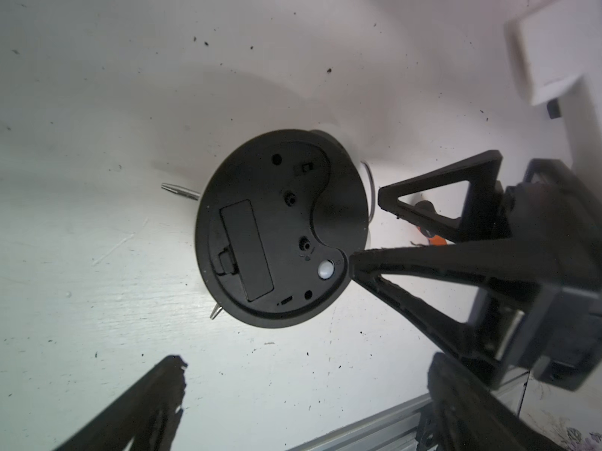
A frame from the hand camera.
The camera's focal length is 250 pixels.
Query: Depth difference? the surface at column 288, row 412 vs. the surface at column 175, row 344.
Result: 2.5 inches
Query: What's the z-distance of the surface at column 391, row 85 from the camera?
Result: 9.5 inches
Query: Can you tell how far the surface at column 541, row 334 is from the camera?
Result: 3.5 inches
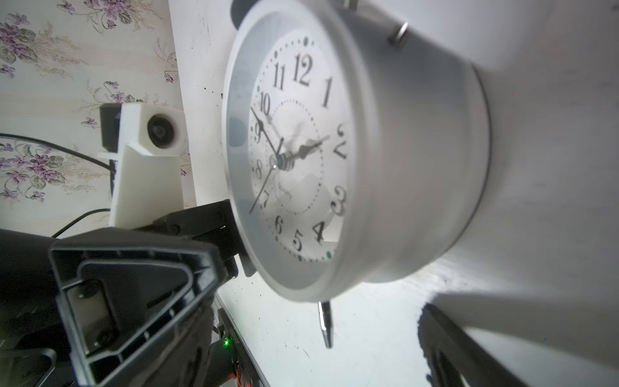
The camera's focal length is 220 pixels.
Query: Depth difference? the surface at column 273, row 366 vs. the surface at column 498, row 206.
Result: 7.7 inches
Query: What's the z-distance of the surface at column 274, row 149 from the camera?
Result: 3.9 inches
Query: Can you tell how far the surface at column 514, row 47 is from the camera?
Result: 2.4 inches
